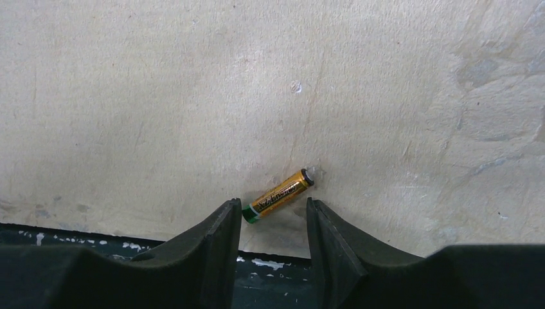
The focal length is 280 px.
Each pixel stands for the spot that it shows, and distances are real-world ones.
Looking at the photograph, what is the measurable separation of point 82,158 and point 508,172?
237 mm

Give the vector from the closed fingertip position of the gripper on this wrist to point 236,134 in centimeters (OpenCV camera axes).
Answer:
(-2.0, -3.9, 0.3)

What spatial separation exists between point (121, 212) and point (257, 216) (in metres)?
0.093

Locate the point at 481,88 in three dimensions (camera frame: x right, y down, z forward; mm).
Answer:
(91, -31, 123)

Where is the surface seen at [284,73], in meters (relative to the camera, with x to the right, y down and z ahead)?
(0.003, -0.042, 0.138)

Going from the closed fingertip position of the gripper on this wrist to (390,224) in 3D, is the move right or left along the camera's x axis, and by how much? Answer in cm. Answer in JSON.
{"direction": "right", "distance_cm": 6.2}

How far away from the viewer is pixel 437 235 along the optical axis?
0.145 m

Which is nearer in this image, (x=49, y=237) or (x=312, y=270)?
(x=312, y=270)

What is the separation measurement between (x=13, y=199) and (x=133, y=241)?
0.095 metres

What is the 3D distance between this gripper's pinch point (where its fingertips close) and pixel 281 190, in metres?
0.010

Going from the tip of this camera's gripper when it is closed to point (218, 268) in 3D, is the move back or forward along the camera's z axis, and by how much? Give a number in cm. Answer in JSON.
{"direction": "back", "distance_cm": 4.5}

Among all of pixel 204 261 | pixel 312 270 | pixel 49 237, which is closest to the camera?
pixel 204 261

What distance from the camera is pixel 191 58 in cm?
14.4

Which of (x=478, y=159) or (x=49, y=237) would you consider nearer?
(x=478, y=159)

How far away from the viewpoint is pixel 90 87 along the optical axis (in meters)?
0.160

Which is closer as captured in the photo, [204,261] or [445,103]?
[204,261]

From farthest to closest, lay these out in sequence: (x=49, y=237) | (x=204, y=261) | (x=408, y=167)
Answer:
(x=49, y=237), (x=408, y=167), (x=204, y=261)

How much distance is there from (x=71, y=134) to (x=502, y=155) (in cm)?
23.7

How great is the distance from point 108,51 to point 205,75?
58 mm

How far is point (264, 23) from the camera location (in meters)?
0.133

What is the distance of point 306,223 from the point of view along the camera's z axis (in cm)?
15.5

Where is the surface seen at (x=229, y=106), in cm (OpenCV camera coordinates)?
(-2.5, -2.7, 14.7)

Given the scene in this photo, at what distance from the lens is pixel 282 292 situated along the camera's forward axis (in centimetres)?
16.9

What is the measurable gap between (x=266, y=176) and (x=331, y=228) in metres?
0.059

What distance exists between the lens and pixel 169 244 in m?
0.088

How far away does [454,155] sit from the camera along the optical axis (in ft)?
0.435

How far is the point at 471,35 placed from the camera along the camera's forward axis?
119 mm
